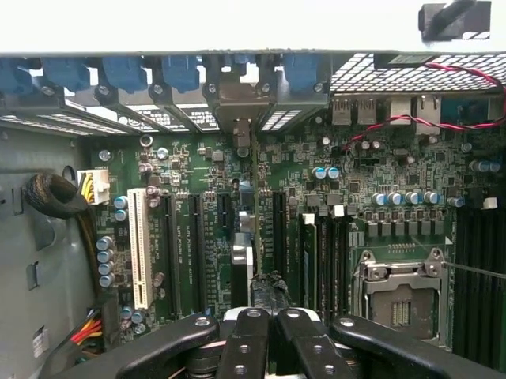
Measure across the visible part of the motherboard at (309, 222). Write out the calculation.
Real size: about 27.3 cm
Opposite edges: (97, 217), (455, 226)
Apparent size = sqrt((455 - 97)^2 + (226 - 217)^2) = 358 px
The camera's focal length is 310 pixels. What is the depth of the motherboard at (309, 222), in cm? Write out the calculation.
Depth = focal length * real size / apparent size = 310 * 27.3 / 358 = 23.6 cm
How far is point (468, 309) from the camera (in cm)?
24.6
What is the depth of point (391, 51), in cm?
8.0
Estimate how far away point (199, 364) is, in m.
0.091
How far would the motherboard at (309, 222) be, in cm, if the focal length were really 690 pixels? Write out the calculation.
Depth = focal length * real size / apparent size = 690 * 27.3 / 358 = 52.6 cm
